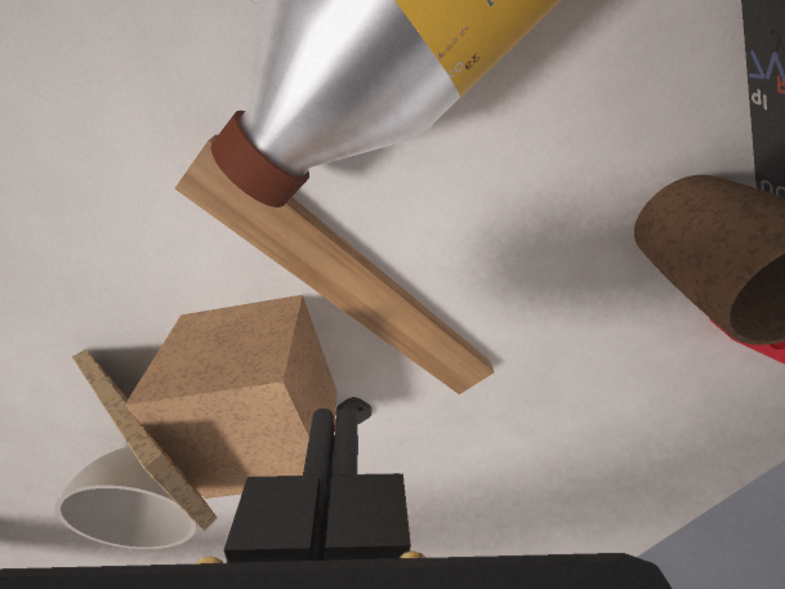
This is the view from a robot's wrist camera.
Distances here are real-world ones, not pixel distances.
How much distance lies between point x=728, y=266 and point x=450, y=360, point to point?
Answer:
124 millimetres
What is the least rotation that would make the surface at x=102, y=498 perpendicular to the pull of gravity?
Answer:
65°
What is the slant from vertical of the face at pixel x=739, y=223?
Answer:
1°
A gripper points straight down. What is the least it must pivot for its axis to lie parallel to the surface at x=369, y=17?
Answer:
83°
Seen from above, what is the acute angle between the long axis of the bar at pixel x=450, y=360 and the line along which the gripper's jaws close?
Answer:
44°
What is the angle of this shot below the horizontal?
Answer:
55°
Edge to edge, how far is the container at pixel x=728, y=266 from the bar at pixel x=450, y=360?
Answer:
94 millimetres
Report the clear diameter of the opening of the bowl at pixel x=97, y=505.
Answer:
76 millimetres
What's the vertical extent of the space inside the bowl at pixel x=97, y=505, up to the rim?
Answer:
41 millimetres
